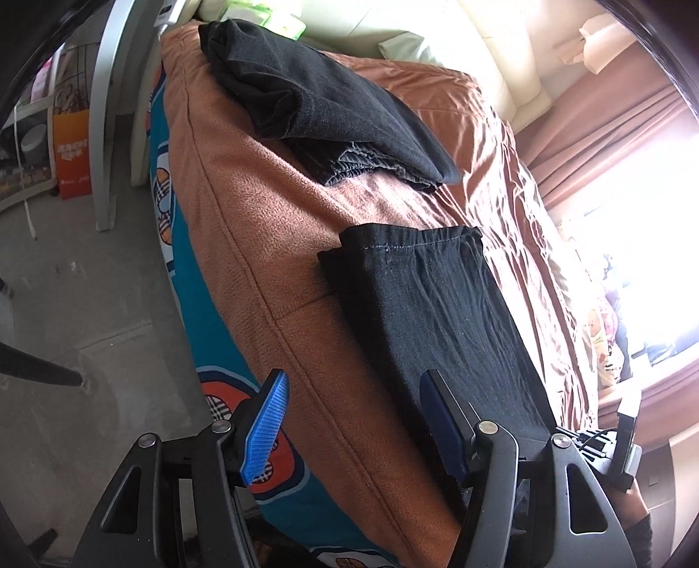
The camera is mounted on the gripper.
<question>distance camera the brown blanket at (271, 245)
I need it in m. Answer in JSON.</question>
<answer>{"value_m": 0.134}</answer>
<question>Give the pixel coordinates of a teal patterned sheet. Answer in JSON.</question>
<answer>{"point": [205, 332]}</answer>
